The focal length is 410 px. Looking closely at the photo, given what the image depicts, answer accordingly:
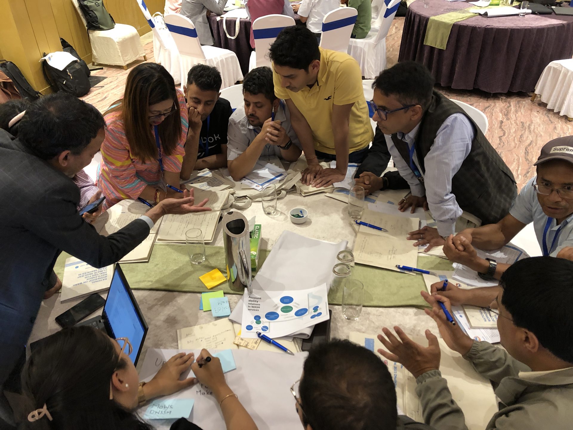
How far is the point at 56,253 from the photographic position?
1421 mm

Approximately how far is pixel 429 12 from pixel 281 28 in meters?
2.05

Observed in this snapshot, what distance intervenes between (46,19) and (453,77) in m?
5.15

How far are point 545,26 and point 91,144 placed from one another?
4843 mm

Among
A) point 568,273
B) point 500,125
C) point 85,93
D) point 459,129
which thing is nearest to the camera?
point 568,273

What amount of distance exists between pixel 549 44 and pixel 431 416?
4.79 m

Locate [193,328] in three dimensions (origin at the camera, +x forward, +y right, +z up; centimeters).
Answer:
(139, -32, -39)

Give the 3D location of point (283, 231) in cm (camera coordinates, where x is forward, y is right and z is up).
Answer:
(180, -2, -7)

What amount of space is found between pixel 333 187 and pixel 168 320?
108 centimetres

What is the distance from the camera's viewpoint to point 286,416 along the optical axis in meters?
1.13

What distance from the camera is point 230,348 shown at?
4.33 feet

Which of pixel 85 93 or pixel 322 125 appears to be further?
pixel 85 93

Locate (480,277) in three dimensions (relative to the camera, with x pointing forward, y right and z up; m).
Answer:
(1.55, 0.74, -0.24)

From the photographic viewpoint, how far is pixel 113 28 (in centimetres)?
601

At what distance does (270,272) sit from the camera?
62.4 inches

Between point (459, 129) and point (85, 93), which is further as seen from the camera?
point (85, 93)

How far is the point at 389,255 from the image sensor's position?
5.45 feet

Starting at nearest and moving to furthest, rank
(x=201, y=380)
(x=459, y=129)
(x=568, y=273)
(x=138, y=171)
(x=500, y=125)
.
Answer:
(x=568, y=273)
(x=201, y=380)
(x=459, y=129)
(x=138, y=171)
(x=500, y=125)

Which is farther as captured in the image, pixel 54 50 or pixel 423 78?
pixel 54 50

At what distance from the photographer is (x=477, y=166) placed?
176 centimetres

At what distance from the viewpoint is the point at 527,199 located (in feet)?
5.51

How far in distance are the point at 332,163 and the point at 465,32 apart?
316cm

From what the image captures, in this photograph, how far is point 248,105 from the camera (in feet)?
7.42
